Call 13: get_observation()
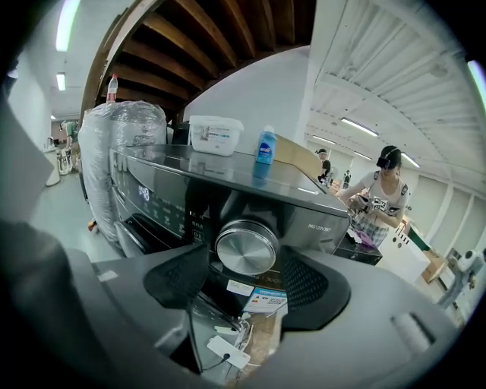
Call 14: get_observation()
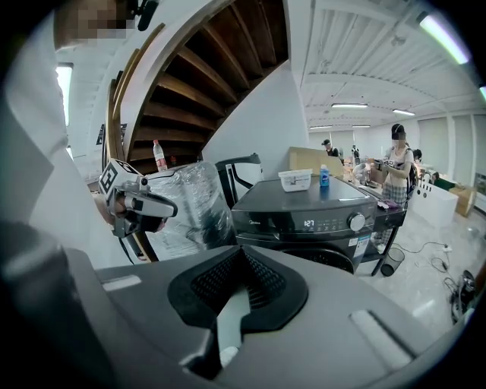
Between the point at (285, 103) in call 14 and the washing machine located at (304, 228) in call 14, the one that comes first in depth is the washing machine located at (304, 228) in call 14.
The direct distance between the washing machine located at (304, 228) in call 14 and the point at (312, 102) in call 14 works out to 439.0 cm.
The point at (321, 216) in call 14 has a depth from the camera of 34.6 cm.
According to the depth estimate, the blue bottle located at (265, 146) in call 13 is 32.3 cm from the camera.
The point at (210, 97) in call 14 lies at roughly 119.9 cm from the camera.
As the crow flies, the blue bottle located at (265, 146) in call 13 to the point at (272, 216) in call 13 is 26.9 cm.
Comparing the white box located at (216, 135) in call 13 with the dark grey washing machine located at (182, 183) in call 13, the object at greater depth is the white box.
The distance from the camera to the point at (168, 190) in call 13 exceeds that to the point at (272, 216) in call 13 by 2.4 cm.
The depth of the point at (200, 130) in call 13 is 30.9 cm.
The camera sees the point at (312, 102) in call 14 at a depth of 281.6 cm.
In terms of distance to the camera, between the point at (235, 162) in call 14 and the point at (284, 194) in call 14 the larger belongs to the point at (235, 162) in call 14.
